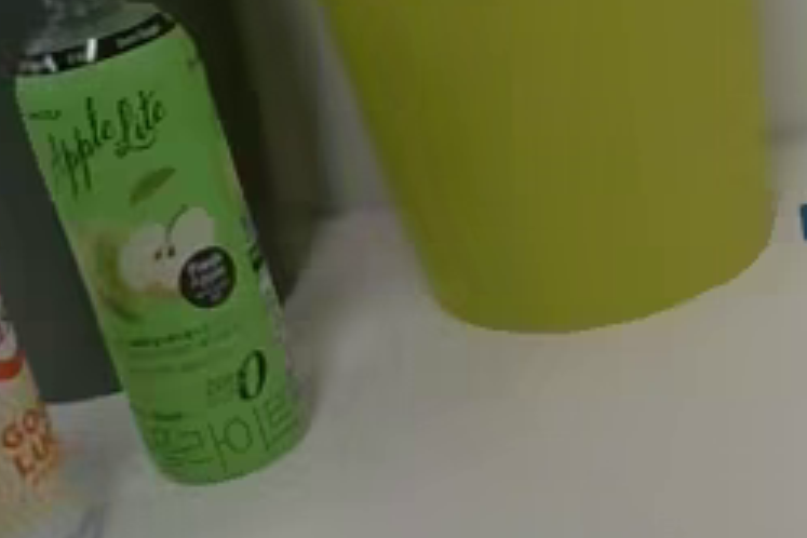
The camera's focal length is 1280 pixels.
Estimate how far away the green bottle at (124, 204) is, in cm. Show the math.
Physical span: about 6.2 cm
Opposite edges: (62, 226), (234, 168)
Span in pixels = sqrt((234 - 62)^2 + (226 - 168)^2) = 182 px
Distance = focal length * physical span / span in pixels = 1280 * 6.2 / 182 = 43.6 cm
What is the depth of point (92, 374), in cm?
55.1
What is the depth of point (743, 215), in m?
0.522
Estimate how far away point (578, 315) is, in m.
0.508
